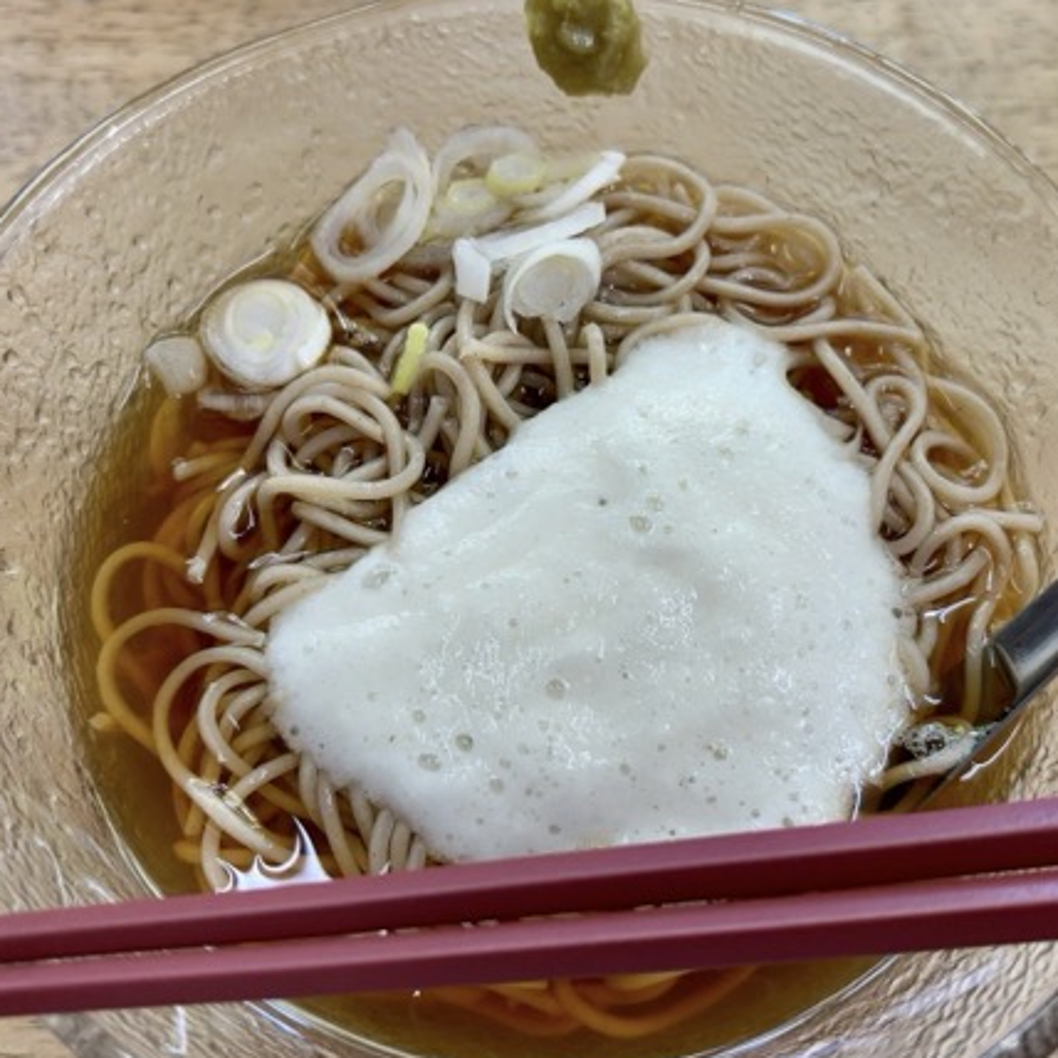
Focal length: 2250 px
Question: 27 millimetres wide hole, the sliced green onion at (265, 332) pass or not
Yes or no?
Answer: yes

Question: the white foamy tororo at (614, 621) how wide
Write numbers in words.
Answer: eighty-nine millimetres

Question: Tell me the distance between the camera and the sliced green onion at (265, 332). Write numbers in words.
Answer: three hundred fifty-six millimetres

